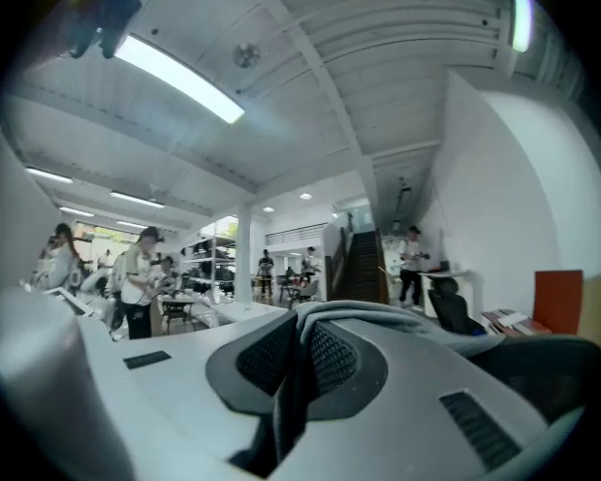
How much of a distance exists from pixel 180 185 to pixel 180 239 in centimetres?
365.6

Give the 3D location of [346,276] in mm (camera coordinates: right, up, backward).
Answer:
(1573, -1246, -4801)

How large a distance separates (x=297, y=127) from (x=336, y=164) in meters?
0.817

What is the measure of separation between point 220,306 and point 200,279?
1.591 m

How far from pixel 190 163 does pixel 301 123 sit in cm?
169.3

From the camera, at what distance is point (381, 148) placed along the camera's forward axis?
5.541 ft

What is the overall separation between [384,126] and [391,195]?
7.117 ft

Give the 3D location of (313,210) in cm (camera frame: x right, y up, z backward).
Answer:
(54.5, 123.5, -600.1)

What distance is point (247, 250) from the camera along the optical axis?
297.7 centimetres

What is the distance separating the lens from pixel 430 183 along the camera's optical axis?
220.3cm

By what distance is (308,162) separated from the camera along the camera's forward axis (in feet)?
7.320

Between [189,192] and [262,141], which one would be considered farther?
[189,192]

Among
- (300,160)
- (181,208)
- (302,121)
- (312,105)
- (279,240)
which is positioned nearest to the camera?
(312,105)

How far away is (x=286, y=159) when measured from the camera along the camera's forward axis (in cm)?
214.5

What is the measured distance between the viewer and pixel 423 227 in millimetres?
3194

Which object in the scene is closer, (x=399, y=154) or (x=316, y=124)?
(x=316, y=124)

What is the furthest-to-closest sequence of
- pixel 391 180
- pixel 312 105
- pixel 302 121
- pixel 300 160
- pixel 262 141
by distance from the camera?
pixel 391 180
pixel 300 160
pixel 262 141
pixel 302 121
pixel 312 105

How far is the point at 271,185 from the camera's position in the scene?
2698 millimetres

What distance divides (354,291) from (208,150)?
15.577 ft

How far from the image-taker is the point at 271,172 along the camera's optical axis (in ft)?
8.032

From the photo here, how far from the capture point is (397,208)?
125.02 inches

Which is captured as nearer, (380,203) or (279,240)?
(380,203)

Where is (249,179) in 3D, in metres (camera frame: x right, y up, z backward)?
(-0.984, 1.173, -2.618)
